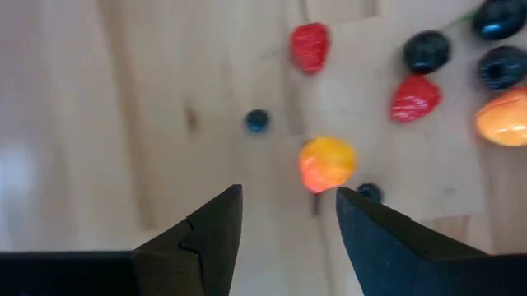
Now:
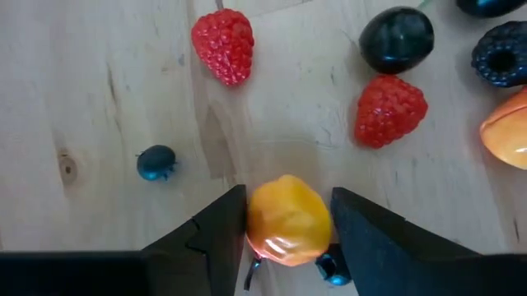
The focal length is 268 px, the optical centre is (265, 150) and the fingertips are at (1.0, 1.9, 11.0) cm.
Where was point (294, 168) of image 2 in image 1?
[346, 131]
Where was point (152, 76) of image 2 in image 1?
[255, 61]
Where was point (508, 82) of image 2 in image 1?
[500, 85]
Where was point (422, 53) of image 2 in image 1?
[441, 63]
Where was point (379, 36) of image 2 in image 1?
[415, 50]
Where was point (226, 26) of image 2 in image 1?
[319, 35]
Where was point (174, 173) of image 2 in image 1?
[266, 127]
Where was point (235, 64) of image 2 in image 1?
[319, 59]
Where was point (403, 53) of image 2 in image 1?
[428, 62]
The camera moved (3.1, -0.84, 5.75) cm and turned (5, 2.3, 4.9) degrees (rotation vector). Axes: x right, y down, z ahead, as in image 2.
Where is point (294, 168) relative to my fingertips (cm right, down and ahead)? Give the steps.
Same point in image 1: (346, 131)
Lens distortion: small
Corrected for the turn = (346, 131) rotated by (-5, -2.3, -4.9) degrees = (333, 148)
Shift in x = 333 - 294 = 39 px
Pixels from centre = 333 - 265 = 68 px
Depth = (focal length · move right - pixels from centre · move ahead) / shift = (268 · 3.1 - 68 · 5.75) / 39 = (830.8 - 391) / 39 = 439.8 / 39 = 11.3 cm
Right of the camera = (x - centre x) · depth / focal length = (294 - 265) · 11.3 / 268 = 1.2 cm
Down from the camera = (y - centre y) · depth / focal length = (168 - 150) · 11.3 / 268 = 0.8 cm
Offset = (right, down, depth) - fingertips = (1.2, 0.8, 11.3) - (1.0, 1.9, 11.0) = (0.2, -1.1, 0.3) cm
Between the fingers? maybe
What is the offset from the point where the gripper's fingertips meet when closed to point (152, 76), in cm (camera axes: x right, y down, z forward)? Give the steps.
Same point in image 1: (255, 61)
Lens distortion: small
Corrected for the turn = (255, 61) rotated by (-5, -2.3, -4.9) degrees = (238, 88)
Shift in x = 238 - 152 = 86 px
Pixels from centre = 238 - 265 = -27 px
Depth = (focal length · move right - pixels from centre · move ahead) / shift = (268 · 3.1 - (-27) · 5.75) / 86 = (830.8 - (-155.25)) / 86 = 986.05 / 86 = 11.5 cm
Right of the camera = (x - centre x) · depth / focal length = (152 - 265) · 11.5 / 268 = -4.8 cm
Down from the camera = (y - centre y) · depth / focal length = (76 - 150) · 11.5 / 268 = -3.2 cm
Offset = (right, down, depth) - fingertips = (-4.8, -3.2, 11.5) - (1.0, 1.9, 11.0) = (-5.8, -5.1, 0.5) cm
Between the fingers? no
